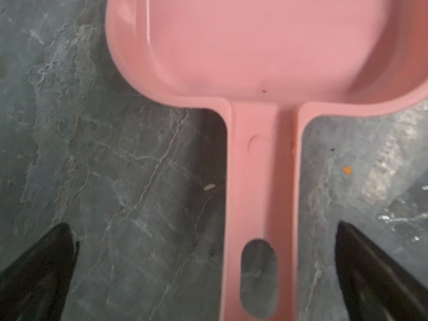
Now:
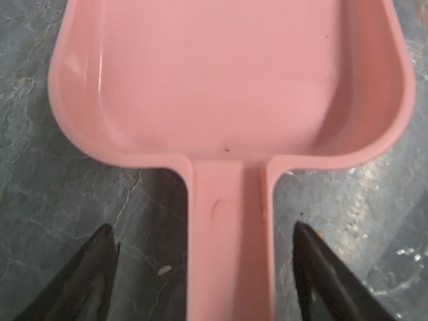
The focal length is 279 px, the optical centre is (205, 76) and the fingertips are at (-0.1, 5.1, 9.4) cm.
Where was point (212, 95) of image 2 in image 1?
[252, 41]
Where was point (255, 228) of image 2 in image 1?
[285, 161]
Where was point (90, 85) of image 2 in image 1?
[139, 29]
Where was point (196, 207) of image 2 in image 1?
[234, 144]
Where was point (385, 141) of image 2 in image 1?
[424, 90]
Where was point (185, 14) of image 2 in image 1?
out of view
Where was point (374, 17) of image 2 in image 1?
out of view
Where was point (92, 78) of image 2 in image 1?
[141, 22]
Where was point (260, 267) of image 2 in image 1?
[287, 194]
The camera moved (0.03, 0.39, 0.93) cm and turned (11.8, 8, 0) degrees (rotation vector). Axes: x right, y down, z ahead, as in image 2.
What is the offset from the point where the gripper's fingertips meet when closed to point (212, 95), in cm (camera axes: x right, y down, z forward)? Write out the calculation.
In image 1: (252, 41)
Lens distortion: small
Corrected for the turn = (252, 41) rotated by (-11.8, -8, 0) degrees = (212, 99)
Disparity in y = 99 − 95 = 4 px, too small to triangulate
Estimated depth ≈ 13.0 cm
Right of the camera = (x − centre x) × depth / focal length = (212 − 205) × 13.0 / 279 = 0.3 cm
Down from the camera = (y − centre y) × depth / focal length = (95 − 76) × 13.0 / 279 = 0.9 cm
From the fingertips = (right, down, depth) − fingertips = (0.3, 0.9, 13.0) − (-0.1, 5.1, 9.4) = (0.4, -4.2, 3.6) cm
Between the fingers? no
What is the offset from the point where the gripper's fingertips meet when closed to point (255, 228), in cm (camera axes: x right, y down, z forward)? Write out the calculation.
In image 1: (285, 161)
Lens distortion: small
Corrected for the turn = (285, 161) rotated by (-11.8, -8, 0) degrees = (249, 225)
Disparity in x = 249 − 255 = -6 px, too small to triangulate
Estimated depth ≈ 8.4 cm
Right of the camera ≈ 1.5 cm
Down from the camera ≈ 4.3 cm
From the fingertips = (right, down, depth) − fingertips = (1.5, 4.3, 8.4) − (-0.1, 5.1, 9.4) = (1.6, -0.8, -1.0) cm
Between the fingers? maybe
